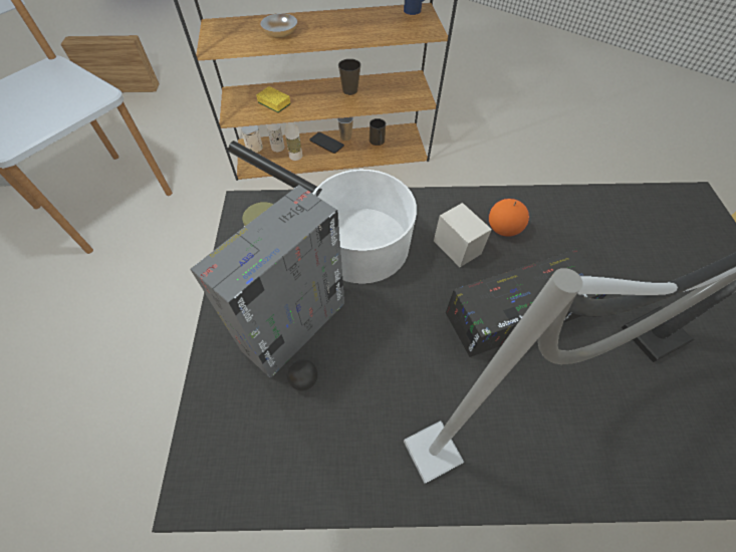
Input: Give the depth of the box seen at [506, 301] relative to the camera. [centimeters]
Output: 57.6 centimetres
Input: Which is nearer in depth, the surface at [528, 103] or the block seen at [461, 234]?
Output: The block seen at [461, 234]
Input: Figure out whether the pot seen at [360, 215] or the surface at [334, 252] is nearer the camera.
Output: The surface at [334, 252]
